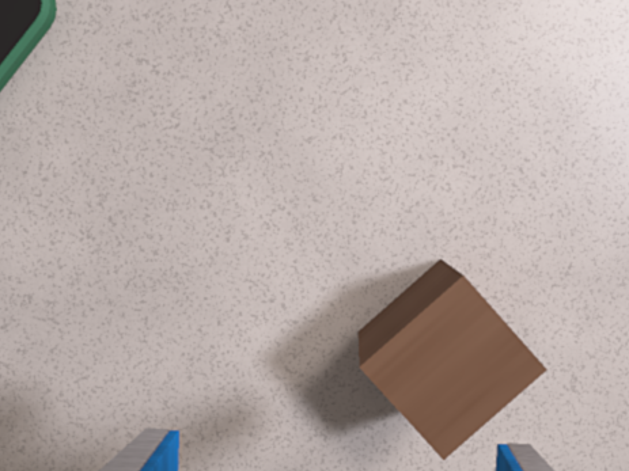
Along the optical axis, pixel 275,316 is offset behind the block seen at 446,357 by 5.1 centimetres.
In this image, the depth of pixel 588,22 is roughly 21.6 centimetres.
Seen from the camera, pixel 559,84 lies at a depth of 21.8 centimetres.
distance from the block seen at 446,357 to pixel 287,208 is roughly 8.0 centimetres
